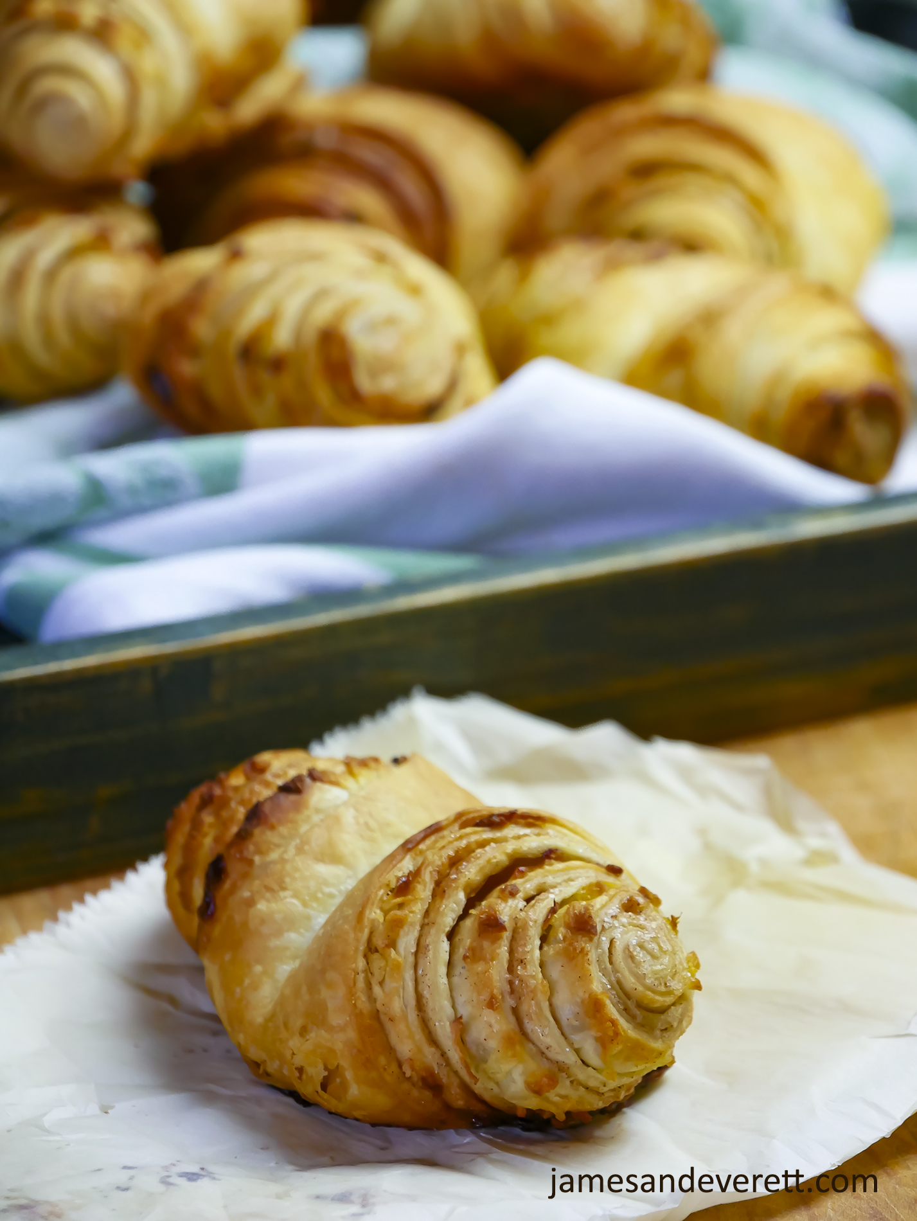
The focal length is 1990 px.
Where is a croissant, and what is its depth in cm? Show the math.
Position in the image: (423, 945)
Edge pixels: (166, 854), (675, 1037)
Size in pixels = √((675 − 166)² + (1037 − 854)²) = 541 px
Physical size ≈ 10.0 cm
Distance = focal length × physical size ÷ size in pixels = 1990 × 10.0 ÷ 541 = 36.8 cm
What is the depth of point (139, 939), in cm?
43.3
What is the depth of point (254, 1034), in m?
0.381
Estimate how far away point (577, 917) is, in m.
0.353
